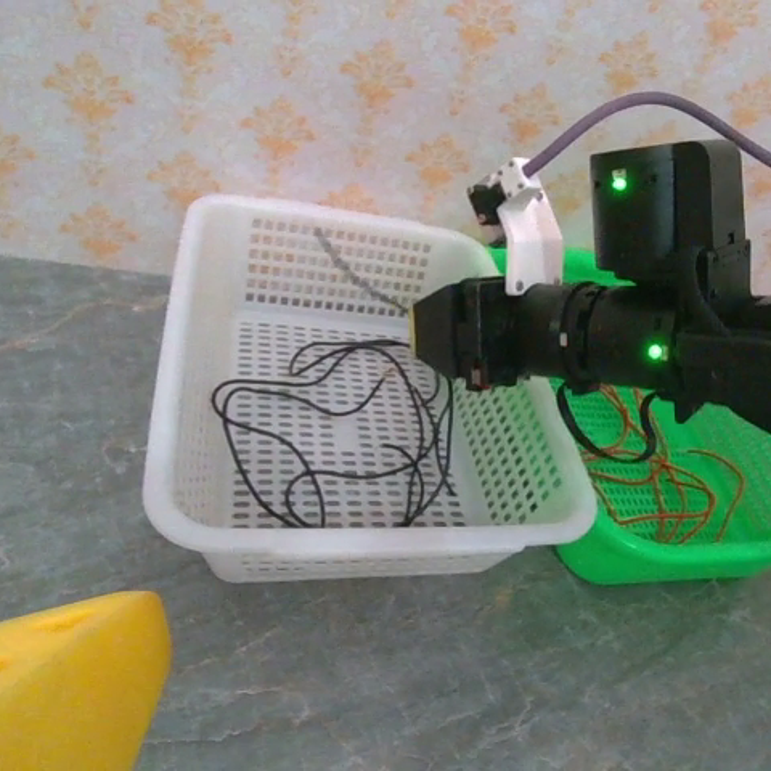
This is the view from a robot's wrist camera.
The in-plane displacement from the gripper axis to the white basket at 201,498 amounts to 6.7 in left and 6.4 in down.
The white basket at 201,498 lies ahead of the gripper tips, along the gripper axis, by 9.9 in.
